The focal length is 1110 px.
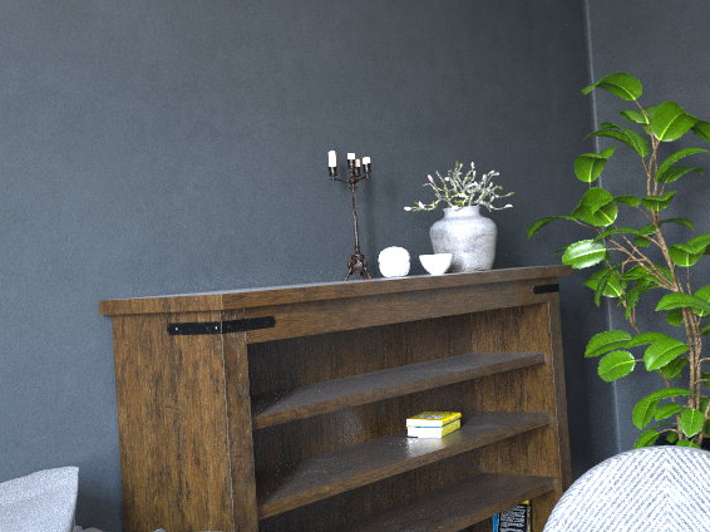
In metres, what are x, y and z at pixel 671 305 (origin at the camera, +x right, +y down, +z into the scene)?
(1.15, 0.14, 4.04)

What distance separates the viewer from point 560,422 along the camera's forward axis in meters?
4.18

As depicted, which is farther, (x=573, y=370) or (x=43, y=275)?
(x=573, y=370)

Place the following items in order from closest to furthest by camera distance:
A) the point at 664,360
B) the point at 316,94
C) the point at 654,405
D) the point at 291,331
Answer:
the point at 291,331 → the point at 316,94 → the point at 664,360 → the point at 654,405

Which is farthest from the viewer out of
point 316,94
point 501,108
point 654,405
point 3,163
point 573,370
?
point 573,370

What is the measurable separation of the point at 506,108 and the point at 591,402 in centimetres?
152

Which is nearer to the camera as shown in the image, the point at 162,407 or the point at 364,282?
the point at 162,407

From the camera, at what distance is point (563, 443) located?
420 centimetres

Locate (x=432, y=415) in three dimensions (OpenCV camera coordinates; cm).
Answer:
(27, 52, 392)

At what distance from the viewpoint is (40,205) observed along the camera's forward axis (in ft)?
9.40

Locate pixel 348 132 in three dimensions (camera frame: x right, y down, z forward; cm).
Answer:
(-2, -47, 393)

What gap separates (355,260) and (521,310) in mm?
891

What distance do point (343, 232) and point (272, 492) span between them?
1.11 m

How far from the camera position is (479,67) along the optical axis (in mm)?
4700

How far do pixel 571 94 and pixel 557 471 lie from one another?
2039 mm

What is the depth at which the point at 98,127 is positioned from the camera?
3028 millimetres

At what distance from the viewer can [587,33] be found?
557cm

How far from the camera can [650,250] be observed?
17.8 ft

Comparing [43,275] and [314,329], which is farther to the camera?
[314,329]

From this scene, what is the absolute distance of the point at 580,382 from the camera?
5.29m

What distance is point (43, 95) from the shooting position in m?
2.88

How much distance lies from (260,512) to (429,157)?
1.88 metres

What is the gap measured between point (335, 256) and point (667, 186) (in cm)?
223
